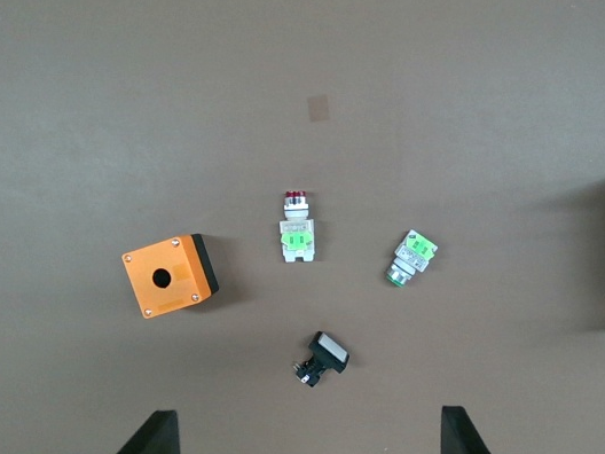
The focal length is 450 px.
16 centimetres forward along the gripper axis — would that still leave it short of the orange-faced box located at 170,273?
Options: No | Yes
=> Yes
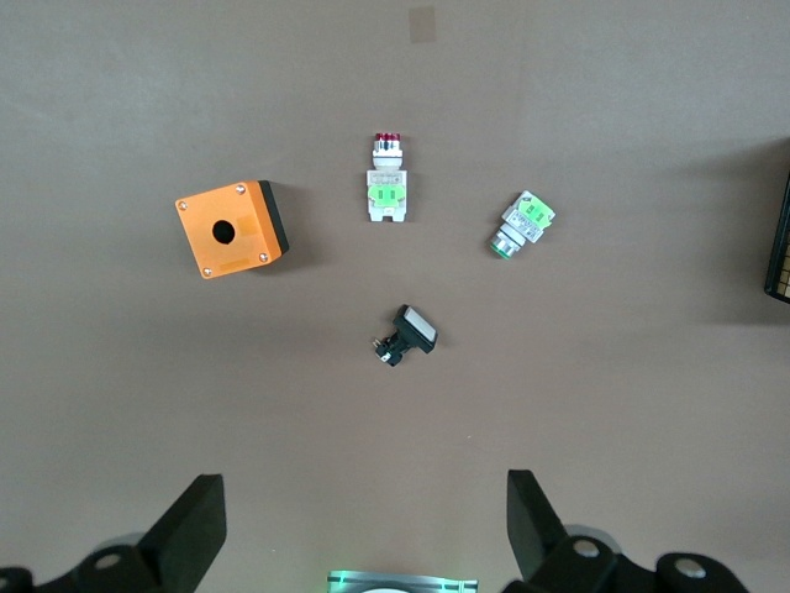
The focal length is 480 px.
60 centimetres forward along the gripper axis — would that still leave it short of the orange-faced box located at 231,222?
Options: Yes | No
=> No
